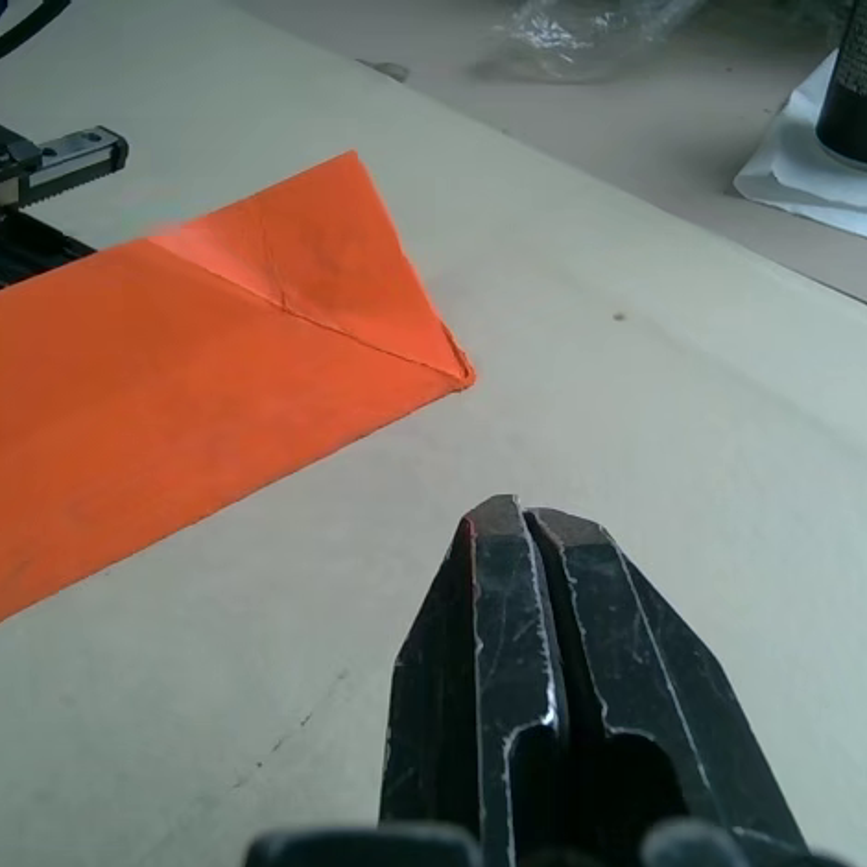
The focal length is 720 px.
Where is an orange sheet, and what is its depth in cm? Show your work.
Location: (83, 410)
Edges: (79, 262), (206, 514)
Size in the image = sqrt((206 - 79)^2 + (514 - 262)^2) = 282 px
True size ≈ 7.4 cm
Distance from the camera = focal length * true size / size in the image = 720 * 7.4 / 282 = 18.9 cm
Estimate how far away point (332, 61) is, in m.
0.38
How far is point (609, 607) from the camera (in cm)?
7.0
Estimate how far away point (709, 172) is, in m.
0.29
